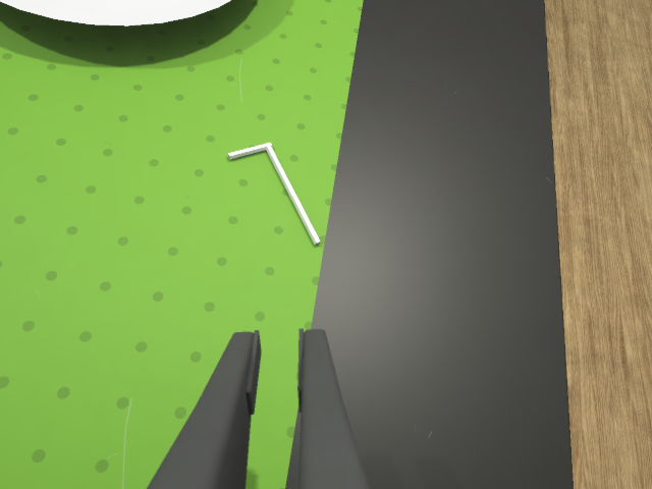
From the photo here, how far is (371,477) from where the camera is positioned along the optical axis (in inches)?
6.40

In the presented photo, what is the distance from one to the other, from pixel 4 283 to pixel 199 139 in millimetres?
95

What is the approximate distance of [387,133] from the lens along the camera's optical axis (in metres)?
0.235

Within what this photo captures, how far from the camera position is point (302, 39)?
9.96 inches

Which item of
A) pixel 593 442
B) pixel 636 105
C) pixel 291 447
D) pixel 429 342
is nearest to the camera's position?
pixel 291 447

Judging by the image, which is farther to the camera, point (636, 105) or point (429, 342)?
point (636, 105)

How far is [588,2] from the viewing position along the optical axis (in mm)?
2022

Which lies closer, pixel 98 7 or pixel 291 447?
pixel 291 447

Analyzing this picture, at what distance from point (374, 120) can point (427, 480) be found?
0.162 meters

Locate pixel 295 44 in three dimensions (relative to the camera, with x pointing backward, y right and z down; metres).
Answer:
(-0.250, -0.016, -0.106)

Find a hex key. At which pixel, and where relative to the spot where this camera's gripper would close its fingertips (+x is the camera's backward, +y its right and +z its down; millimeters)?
[284,181], offset (-88, -6, -52)

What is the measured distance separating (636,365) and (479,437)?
1.362 metres

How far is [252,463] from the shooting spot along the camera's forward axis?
0.157 m

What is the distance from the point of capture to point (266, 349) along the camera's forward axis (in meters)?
0.175

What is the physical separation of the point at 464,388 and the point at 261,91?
0.538 feet

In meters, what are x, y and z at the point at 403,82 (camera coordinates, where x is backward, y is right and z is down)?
(-0.254, 0.042, -0.088)

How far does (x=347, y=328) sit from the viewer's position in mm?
185

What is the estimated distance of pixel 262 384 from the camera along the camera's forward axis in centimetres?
16.9
